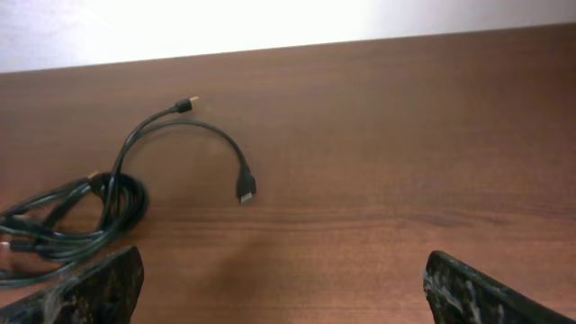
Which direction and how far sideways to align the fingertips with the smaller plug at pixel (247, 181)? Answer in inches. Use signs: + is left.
1.8
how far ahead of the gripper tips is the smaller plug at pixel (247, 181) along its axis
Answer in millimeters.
220
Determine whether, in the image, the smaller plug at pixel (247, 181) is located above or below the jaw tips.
above
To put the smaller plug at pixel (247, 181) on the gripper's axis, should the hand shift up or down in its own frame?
down
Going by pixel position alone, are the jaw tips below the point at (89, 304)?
no
